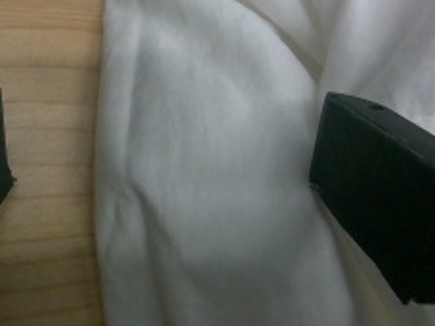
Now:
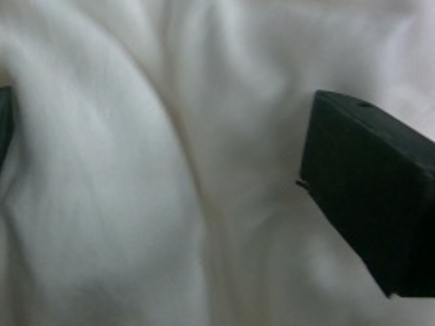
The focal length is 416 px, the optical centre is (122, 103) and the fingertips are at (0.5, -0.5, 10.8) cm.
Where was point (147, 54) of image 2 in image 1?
[290, 21]
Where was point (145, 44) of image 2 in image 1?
[288, 11]
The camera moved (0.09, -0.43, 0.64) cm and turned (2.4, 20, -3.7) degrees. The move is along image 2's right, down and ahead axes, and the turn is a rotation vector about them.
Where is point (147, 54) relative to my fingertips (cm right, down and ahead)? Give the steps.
In image 1: (290, 21)
Lens distortion: small
Without the rotation = (290, 21) rotated by (-2.4, -20, 3.7) degrees = (140, 50)
Parallax in x = 140 - 147 = -7 px, too small to triangulate
Estimated depth ~ 11.4 cm
Right of the camera = (x - centre x) * depth / focal length = (147 - 122) * 11.4 / 416 = 0.7 cm
Down from the camera = (y - centre y) * depth / focal length = (54 - 103) * 11.4 / 416 = -1.3 cm
Offset = (right, down, depth) - fingertips = (0.7, -1.3, 11.4) - (0.5, -0.5, 10.8) = (0.2, -0.8, 0.6) cm
Would the fingertips close on that exact spot? maybe
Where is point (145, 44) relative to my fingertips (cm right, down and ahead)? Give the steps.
In image 1: (288, 11)
Lens distortion: too large to triangulate
Estimated depth ~ 11.4 cm
Right of the camera = (x - centre x) * depth / focal length = (145 - 122) * 11.4 / 416 = 0.6 cm
Down from the camera = (y - centre y) * depth / focal length = (44 - 103) * 11.4 / 416 = -1.6 cm
Offset = (right, down, depth) - fingertips = (0.6, -1.6, 11.4) - (0.5, -0.5, 10.8) = (0.1, -1.1, 0.6) cm
Would the fingertips close on that exact spot? maybe
